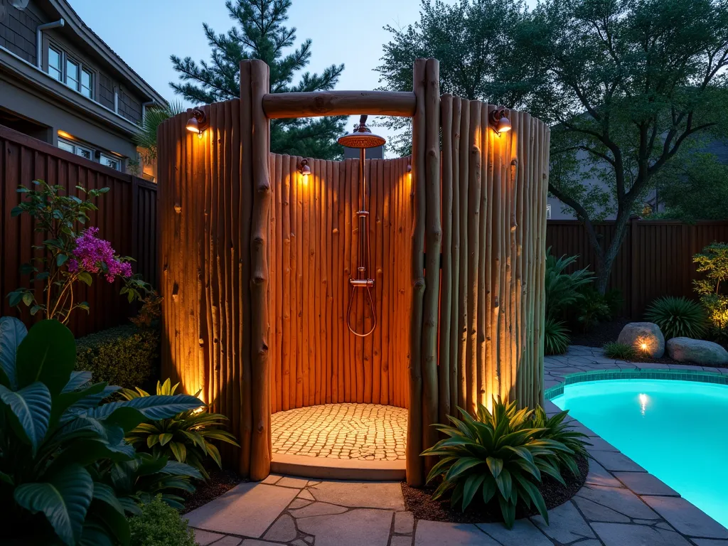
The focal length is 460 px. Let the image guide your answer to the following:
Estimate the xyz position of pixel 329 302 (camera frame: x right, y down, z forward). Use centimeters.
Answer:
(-32, 27, 423)

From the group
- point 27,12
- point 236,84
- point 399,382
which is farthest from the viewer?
point 236,84

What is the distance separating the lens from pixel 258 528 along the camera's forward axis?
2.23 meters

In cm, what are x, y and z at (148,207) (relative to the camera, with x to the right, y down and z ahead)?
(-200, -60, 427)

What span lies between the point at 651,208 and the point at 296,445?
14.8 m

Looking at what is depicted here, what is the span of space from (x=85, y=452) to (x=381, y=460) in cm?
184

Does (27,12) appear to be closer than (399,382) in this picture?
No

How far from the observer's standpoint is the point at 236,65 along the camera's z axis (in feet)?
32.7

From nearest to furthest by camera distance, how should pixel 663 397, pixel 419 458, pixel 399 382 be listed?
pixel 419 458 → pixel 399 382 → pixel 663 397

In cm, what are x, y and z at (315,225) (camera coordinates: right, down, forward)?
(-44, -43, 416)

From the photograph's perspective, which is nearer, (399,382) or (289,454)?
(289,454)

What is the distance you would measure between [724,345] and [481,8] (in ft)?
25.2

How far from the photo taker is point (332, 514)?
238cm

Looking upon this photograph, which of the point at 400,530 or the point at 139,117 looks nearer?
the point at 400,530

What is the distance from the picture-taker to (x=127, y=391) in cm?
290

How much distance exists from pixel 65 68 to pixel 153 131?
2.44 m

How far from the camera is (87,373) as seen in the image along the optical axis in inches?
76.9

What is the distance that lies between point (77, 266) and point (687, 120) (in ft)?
31.5

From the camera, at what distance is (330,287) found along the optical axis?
13.9 ft

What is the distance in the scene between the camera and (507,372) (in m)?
2.96

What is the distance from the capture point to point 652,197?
15.0m

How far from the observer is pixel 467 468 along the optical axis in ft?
7.85

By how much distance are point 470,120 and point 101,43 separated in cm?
841
